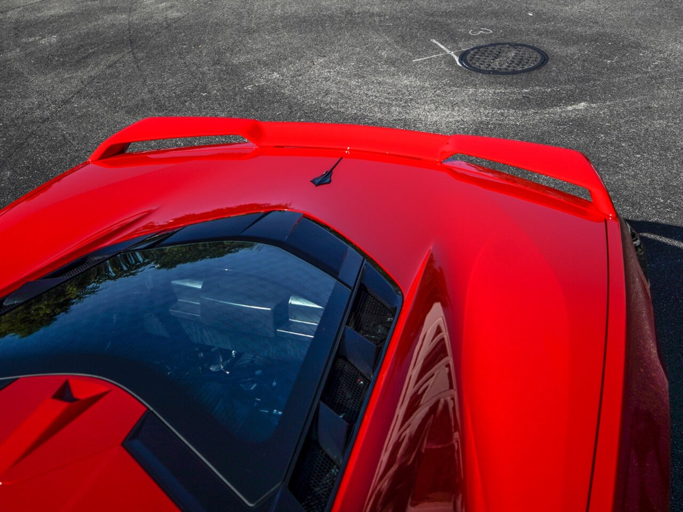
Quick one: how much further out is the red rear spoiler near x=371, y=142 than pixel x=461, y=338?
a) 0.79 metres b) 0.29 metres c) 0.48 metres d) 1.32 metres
a) 0.79 metres
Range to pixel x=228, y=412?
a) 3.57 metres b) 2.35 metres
b) 2.35 metres
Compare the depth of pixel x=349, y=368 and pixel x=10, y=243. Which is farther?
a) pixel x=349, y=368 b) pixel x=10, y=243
b) pixel x=10, y=243
